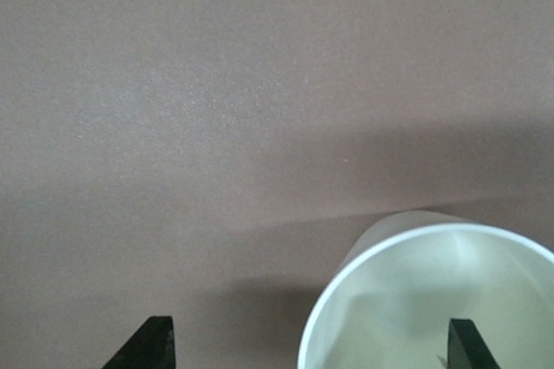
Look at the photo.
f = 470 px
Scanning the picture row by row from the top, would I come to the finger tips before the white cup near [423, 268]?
No.

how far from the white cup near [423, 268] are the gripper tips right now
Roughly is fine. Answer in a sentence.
It's 2 inches.

